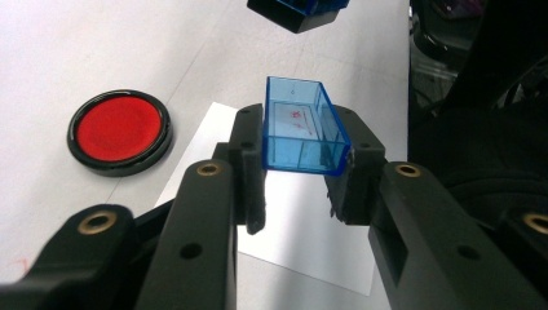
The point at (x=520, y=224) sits 6 centimetres from the camera.
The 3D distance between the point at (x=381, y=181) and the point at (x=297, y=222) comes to 12 centimetres.
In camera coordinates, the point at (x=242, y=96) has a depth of 24 centimetres.
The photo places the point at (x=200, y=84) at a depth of 24 centimetres.
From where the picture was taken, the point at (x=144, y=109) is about 21 centimetres away.
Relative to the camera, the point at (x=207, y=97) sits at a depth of 24 centimetres.
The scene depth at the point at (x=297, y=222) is 19 centimetres.
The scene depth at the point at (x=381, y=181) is 8 centimetres.
